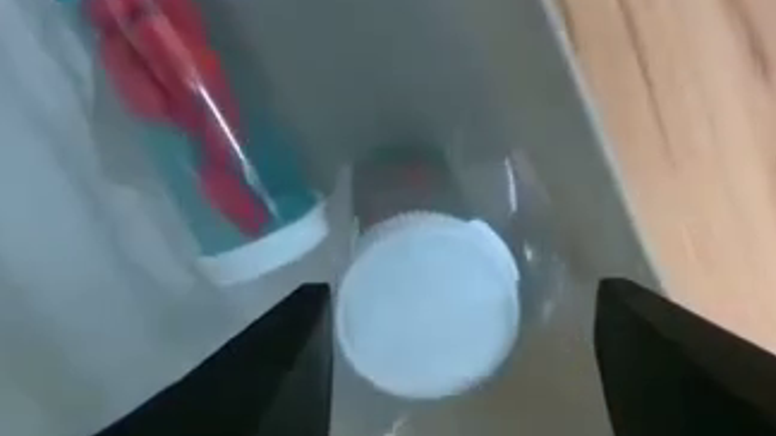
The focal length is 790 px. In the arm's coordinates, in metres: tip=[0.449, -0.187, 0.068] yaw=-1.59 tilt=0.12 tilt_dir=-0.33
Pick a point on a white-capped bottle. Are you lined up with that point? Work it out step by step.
White-capped bottle: pixel (429, 303)
Going straight down, the gripper lands at: (483, 322)
Gap right in the image ≈ -0.008 m
Gap up in the image ≈ 0.003 m
Image right, in the arm's axes = (cos(yaw), sin(yaw)) = (cos(-1.59), sin(-1.59)) = (-0.019, -1.000)
Image up, in the arm's axes = (-sin(yaw), cos(yaw)) = (1.000, -0.019)
Move = gap right * image right + gap up * image up = -0.008 * (-0.019, -1.000) + 0.003 * (1.000, -0.019) = (0.003, 0.008) m
Target = tip + move = (0.449, -0.187) + (0.003, 0.008) = (0.452, -0.179) m
Length of the move = sqrt(0.003^2 + 0.008^2) = 0.009 m
Lined up (within 0.02 m)? 0.009 < 0.02, so yes
